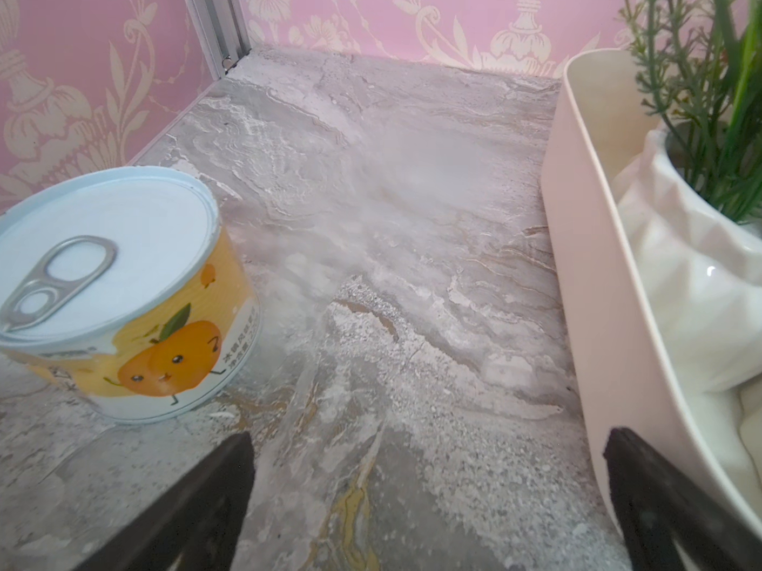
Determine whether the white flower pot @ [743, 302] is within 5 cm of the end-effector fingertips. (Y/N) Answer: N
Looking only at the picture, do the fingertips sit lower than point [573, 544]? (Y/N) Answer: N
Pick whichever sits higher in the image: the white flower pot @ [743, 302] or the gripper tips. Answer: the white flower pot @ [743, 302]
